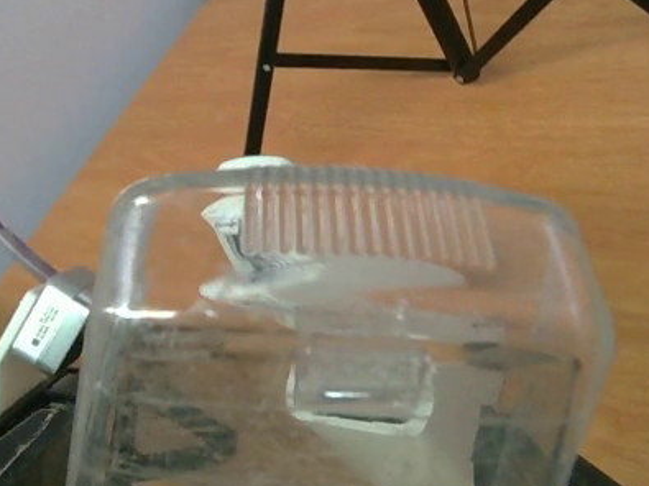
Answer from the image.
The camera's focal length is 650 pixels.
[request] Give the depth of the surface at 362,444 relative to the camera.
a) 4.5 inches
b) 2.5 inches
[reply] b
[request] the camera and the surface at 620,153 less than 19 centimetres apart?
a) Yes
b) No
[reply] b
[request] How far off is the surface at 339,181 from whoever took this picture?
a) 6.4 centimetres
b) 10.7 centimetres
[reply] a
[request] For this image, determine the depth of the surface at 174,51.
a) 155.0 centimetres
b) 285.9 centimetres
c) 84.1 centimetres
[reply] c
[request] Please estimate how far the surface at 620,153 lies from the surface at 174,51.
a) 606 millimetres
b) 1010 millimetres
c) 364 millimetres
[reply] a
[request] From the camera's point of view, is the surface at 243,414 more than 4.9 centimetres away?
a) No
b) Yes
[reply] b
